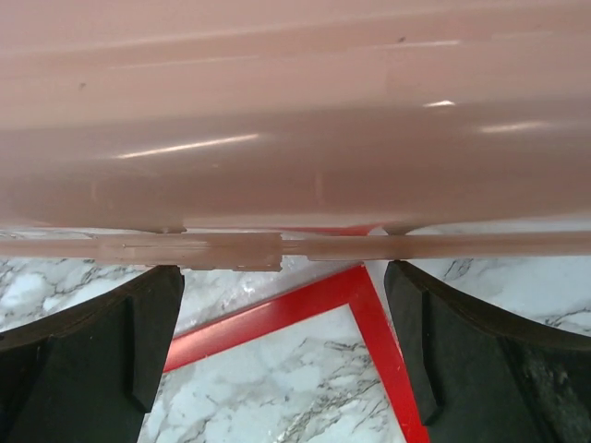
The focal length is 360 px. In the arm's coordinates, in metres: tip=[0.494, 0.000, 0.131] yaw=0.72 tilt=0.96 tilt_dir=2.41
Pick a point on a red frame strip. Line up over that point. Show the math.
Red frame strip: pixel (349, 288)
Spot straight below the gripper: (316, 262)
Gap right in the image ≈ 0.023 m
Gap up in the image ≈ -0.016 m
Image right, in the arm's axes = (cos(yaw), sin(yaw)) = (cos(0.72), sin(0.72)) = (0.752, 0.659)
Image up, in the arm's axes = (-sin(yaw), cos(yaw)) = (-0.659, 0.752)
Move = gap right * image right + gap up * image up = 0.023 * (0.752, 0.659) + (-0.016) * (-0.659, 0.752) = (0.028, 0.003) m
Target = tip + move = (0.494, 0.000) + (0.028, 0.003) = (0.522, 0.003) m
Distance to move = sqrt(0.028^2 + 0.003^2) = 0.028 m
Lined up already (within 0.02 m)? 0.028 >= 0.02, so no
